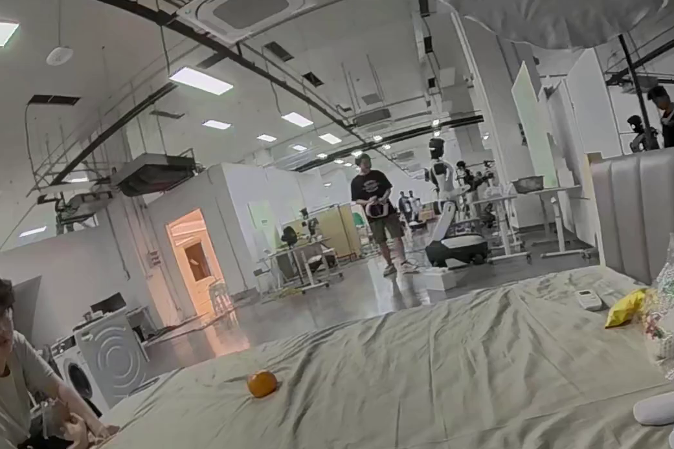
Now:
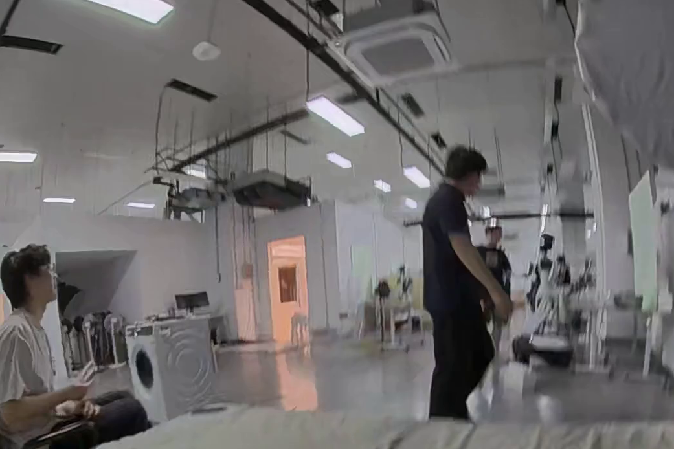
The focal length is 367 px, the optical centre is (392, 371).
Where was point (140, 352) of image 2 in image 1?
[71, 366]
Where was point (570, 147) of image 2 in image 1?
[446, 57]
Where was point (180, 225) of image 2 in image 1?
[75, 236]
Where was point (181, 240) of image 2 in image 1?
[81, 251]
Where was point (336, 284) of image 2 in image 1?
[243, 245]
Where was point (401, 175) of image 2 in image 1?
[282, 121]
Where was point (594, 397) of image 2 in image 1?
[515, 281]
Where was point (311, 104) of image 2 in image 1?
[175, 76]
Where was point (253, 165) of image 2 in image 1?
[131, 153]
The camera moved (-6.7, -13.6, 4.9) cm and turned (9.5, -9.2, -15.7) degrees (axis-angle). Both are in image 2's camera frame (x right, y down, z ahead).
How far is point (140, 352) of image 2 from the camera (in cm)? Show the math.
Same point in image 1: (71, 366)
Lens distortion: too large to triangulate
Depth by eye ≈ 260.4 cm
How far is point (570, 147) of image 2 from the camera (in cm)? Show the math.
Same point in image 1: (446, 57)
Lens distortion: too large to triangulate
Depth by eye ≈ 607.1 cm
